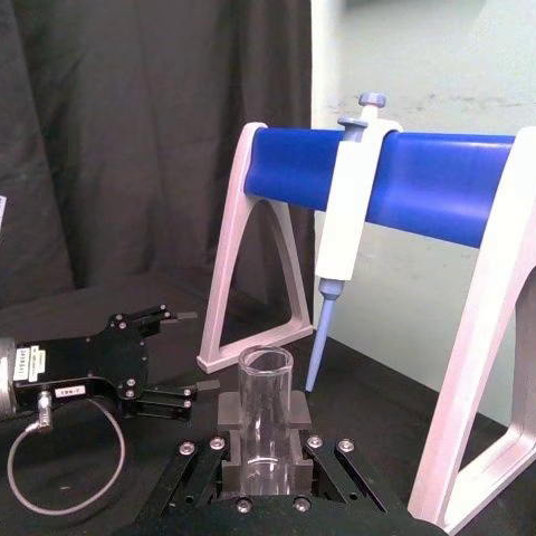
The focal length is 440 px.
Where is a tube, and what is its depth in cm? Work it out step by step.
Position in the image: (265, 365)
Opposite edges: (240, 420), (289, 420)
Apparent size = 289 - 240 = 49 px
True size ≈ 1.6 cm
Depth = focal length * true size / apparent size = 440 * 1.6 / 49 = 14.4 cm
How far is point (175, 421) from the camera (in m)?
0.45
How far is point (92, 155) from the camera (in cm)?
72.5
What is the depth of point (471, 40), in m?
0.62
